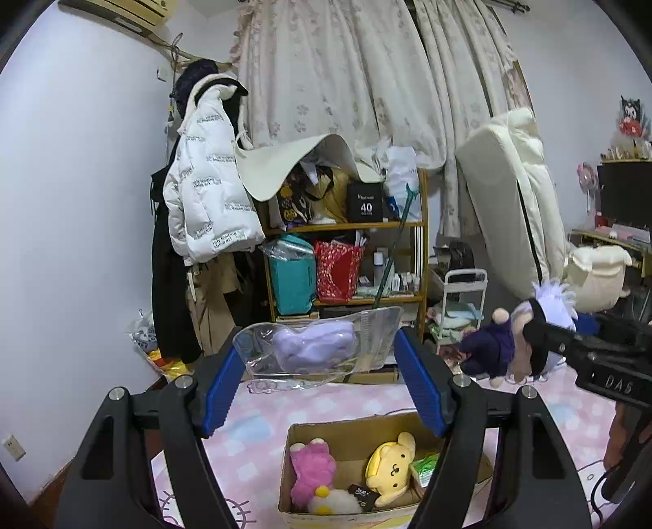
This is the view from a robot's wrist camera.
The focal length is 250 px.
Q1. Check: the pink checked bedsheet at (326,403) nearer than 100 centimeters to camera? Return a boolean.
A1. True

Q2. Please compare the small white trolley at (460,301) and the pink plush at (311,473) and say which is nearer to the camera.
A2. That's the pink plush.

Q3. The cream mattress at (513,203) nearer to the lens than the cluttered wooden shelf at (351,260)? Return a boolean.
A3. True

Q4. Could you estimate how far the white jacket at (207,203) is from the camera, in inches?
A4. Roughly 27.6 inches.

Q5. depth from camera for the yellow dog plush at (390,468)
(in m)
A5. Close to 0.246 meters.

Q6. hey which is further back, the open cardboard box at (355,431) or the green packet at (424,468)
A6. It would be the open cardboard box.

